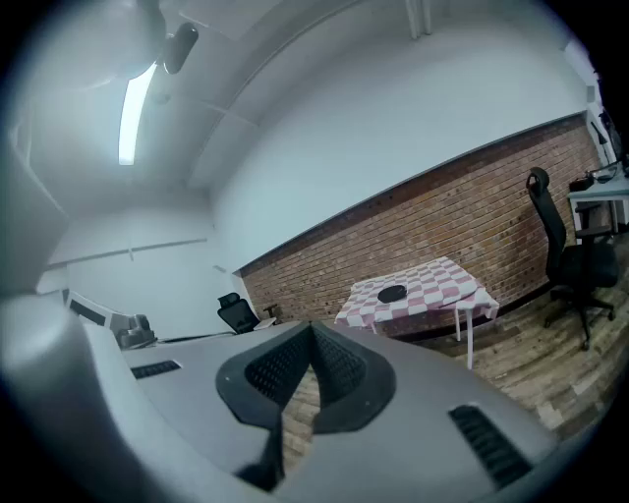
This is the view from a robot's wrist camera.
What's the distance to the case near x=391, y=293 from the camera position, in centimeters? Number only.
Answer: 83.1
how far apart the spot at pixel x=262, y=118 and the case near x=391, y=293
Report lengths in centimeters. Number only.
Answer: 247.4
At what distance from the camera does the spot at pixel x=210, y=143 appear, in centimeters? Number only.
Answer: 161.6
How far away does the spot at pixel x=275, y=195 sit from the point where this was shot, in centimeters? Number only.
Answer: 158.4
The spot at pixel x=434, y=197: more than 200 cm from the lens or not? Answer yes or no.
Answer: No.
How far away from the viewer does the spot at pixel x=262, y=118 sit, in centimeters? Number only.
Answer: 156.3
